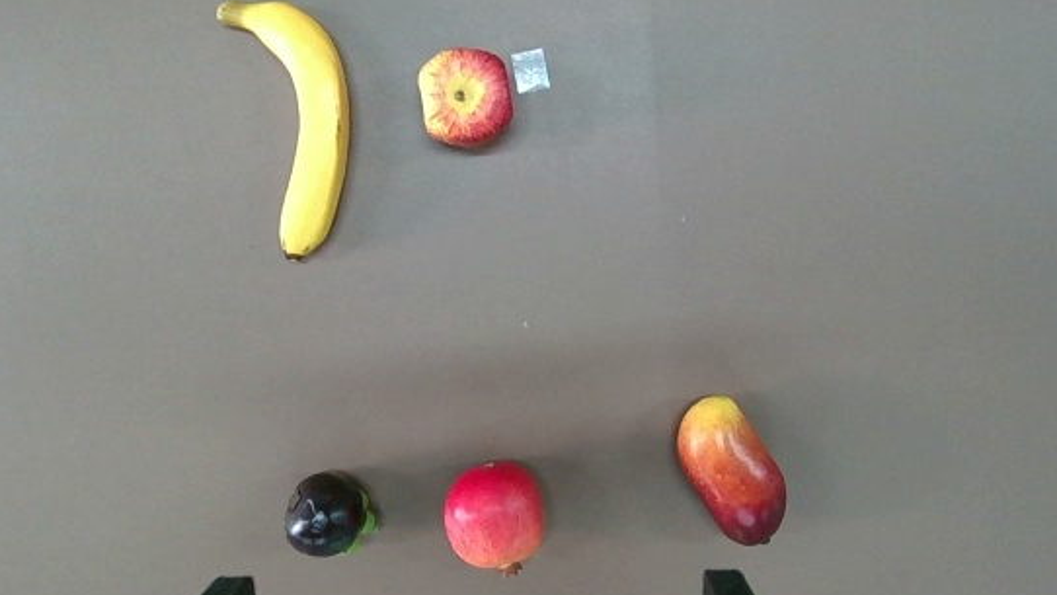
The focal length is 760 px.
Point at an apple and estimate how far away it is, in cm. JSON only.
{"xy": [463, 82], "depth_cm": 50.7}
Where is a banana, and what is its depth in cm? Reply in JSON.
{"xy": [281, 24], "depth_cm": 53.7}
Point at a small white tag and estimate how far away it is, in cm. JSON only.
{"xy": [529, 63], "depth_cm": 56.4}
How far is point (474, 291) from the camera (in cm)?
58.9
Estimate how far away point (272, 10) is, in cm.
54.0
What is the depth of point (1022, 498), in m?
0.617
